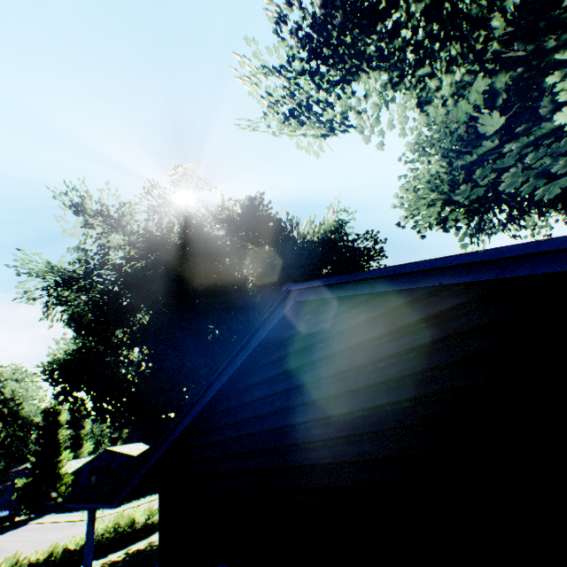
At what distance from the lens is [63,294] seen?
56.2ft

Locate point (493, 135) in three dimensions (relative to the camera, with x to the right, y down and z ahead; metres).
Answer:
(7.79, -5.50, 10.50)

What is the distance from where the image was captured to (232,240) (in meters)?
19.9

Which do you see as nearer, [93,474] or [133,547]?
[133,547]

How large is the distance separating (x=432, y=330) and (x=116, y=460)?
54.0 meters

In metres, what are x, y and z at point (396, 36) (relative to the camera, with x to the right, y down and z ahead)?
(3.28, -7.17, 8.24)

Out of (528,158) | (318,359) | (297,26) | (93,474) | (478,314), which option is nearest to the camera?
(478,314)

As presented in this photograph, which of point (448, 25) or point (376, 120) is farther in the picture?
point (376, 120)

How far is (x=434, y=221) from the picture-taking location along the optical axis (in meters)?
12.9

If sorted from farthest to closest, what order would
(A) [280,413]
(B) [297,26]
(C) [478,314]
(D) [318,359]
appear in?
(B) [297,26] > (A) [280,413] > (D) [318,359] > (C) [478,314]

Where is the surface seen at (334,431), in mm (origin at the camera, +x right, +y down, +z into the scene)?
(604, 1758, 3359)

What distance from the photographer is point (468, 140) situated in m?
11.8

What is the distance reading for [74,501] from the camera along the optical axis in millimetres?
7863

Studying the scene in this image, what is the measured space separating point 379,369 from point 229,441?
117 inches

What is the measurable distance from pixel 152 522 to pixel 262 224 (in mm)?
21306

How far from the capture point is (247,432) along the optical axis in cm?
439

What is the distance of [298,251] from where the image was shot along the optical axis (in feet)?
70.6

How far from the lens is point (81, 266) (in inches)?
669

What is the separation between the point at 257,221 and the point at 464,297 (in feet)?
66.3

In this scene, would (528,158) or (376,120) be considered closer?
(528,158)

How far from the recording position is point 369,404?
10.2 feet

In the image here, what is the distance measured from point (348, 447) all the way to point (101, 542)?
70.1 ft

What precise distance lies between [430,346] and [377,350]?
554 millimetres
